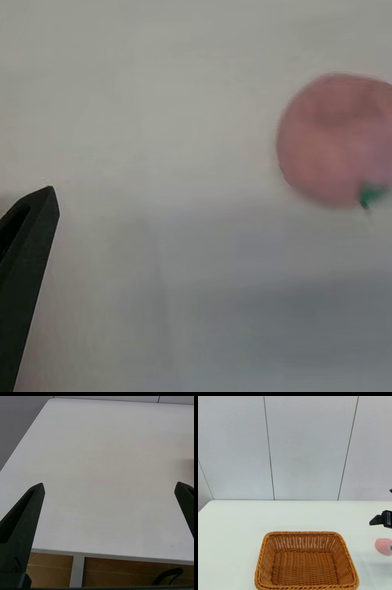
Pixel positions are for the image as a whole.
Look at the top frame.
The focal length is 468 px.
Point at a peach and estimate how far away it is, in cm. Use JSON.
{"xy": [351, 141], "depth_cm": 21.0}
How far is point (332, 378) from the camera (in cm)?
26.4
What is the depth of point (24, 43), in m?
0.278
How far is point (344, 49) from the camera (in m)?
0.248
